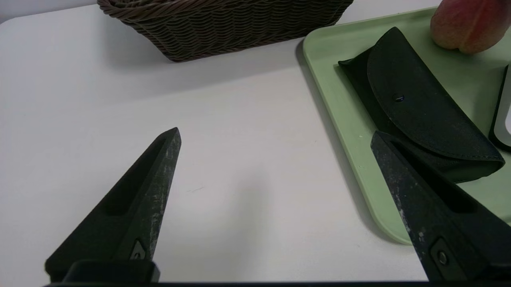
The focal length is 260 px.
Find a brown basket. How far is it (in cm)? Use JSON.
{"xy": [196, 29], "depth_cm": 27.6}
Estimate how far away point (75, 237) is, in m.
0.065
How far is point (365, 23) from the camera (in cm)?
33.1
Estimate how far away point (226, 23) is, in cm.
27.8
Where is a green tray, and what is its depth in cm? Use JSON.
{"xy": [469, 74], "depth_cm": 29.5}
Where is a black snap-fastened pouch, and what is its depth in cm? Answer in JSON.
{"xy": [414, 111], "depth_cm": 23.7}
